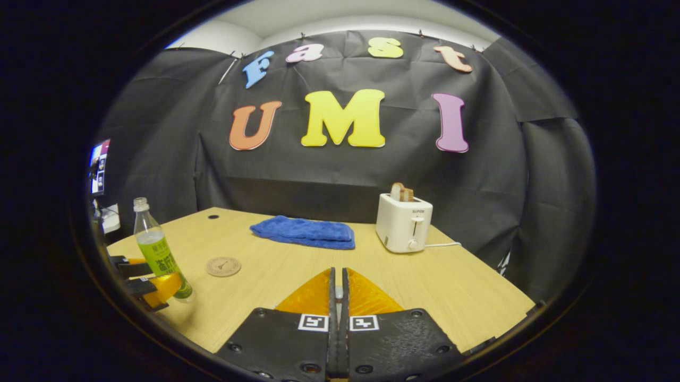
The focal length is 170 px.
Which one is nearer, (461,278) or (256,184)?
(461,278)

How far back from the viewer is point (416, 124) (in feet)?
1.88

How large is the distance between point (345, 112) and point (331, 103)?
0.273ft

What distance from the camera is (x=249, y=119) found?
68.9 centimetres

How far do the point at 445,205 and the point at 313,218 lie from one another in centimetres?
57.5

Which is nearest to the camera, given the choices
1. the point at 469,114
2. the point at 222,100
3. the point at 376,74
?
the point at 469,114

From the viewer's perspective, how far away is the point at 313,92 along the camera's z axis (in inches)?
25.04

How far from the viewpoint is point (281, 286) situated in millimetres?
283

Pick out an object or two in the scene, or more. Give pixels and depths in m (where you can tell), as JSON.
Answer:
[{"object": "white toaster", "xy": [404, 222], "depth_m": 0.433}, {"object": "folded blue towel", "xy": [305, 232], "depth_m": 0.531}, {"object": "round coaster", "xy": [223, 266], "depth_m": 0.297}, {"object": "bottle", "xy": [159, 254]}, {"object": "lid", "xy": [338, 292], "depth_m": 0.104}]

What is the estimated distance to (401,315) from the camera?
2.55 inches

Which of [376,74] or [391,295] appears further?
[376,74]

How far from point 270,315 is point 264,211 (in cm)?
74.2

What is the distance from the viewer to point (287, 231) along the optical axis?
1.770 ft

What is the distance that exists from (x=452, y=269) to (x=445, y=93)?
0.79m

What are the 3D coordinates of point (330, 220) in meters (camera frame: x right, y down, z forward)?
(-0.043, 0.125, 0.715)

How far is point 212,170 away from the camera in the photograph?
73.6 centimetres

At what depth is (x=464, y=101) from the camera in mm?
488

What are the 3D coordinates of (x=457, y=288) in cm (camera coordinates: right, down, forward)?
(26.1, 23.7, 25.1)
